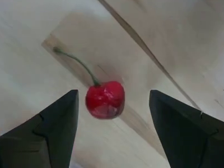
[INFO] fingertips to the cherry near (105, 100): 0.011 m
